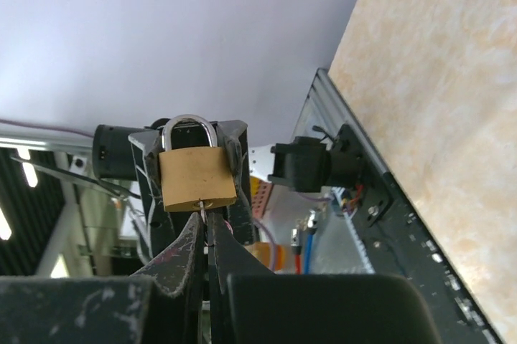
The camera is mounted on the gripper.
Query: How wide must the gripper open to fit around the padlock? Give it in mm.
Result: 34mm
Query: I'd like the distance from the camera to the padlock. Give it in mm.
Result: 151mm
Query: camera to the steel shackle distance pls
Give it in mm.
Result: 179mm
